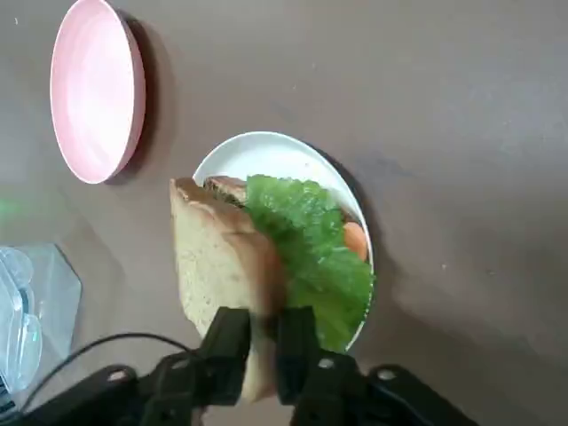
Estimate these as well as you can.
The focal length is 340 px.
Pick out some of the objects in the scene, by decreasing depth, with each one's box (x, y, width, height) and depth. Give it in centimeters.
clear plastic container: [0, 244, 81, 151]; 46.6 cm
pink bowl: [51, 0, 95, 184]; 40.9 cm
white plate: [193, 131, 182, 140]; 25.7 cm
green lettuce leaf: [246, 175, 128, 176]; 21.2 cm
orange carrot slice: [343, 222, 24, 39]; 20.6 cm

